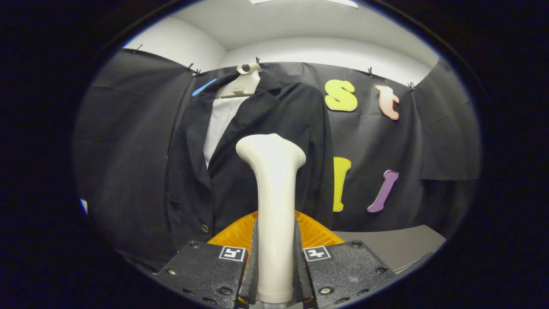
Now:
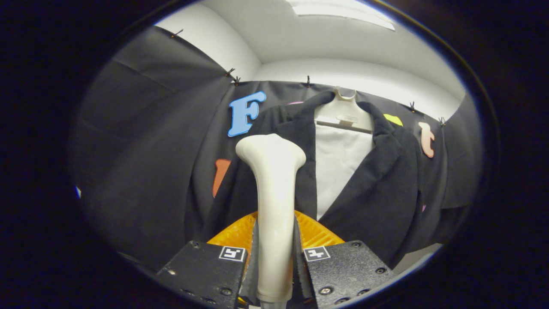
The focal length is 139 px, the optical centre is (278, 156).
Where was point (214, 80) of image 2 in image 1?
[176, 77]
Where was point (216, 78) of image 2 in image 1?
[178, 75]
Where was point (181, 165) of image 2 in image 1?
[157, 155]
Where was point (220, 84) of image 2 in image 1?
[182, 79]
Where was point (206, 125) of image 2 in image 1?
[173, 118]
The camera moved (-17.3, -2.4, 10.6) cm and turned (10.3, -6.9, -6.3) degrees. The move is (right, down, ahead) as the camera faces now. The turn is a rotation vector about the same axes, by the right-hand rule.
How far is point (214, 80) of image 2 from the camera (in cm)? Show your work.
Match in image 1: (176, 77)
Lens distortion: too large to triangulate
Depth by eye ≈ 78.4 cm
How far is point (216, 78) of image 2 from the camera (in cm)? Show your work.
Match in image 1: (178, 75)
Lens distortion: too large to triangulate
Depth by eye ≈ 79.7 cm
